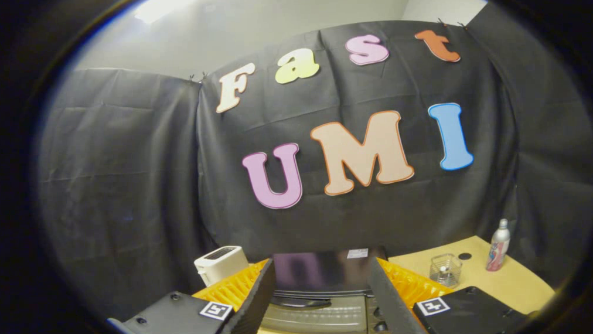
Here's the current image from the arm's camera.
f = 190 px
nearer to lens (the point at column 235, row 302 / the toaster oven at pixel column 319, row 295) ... The point at column 235, row 302
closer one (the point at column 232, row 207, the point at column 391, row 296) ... The point at column 391, row 296
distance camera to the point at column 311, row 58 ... 811 millimetres
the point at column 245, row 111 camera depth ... 928 millimetres
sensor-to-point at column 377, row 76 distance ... 681 millimetres
